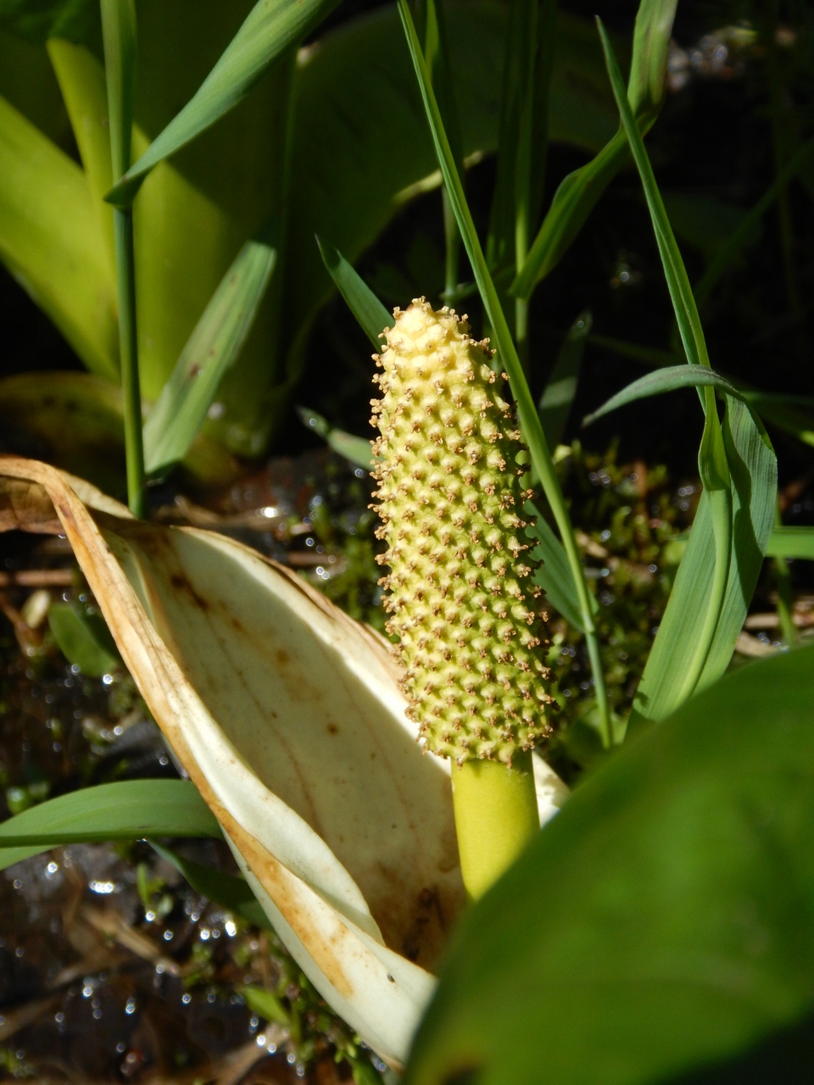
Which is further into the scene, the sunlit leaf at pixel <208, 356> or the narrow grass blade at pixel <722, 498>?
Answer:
the sunlit leaf
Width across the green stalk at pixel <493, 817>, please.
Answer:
16 millimetres
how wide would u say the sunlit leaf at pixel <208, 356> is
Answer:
12 millimetres
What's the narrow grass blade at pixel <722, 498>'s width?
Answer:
13 millimetres
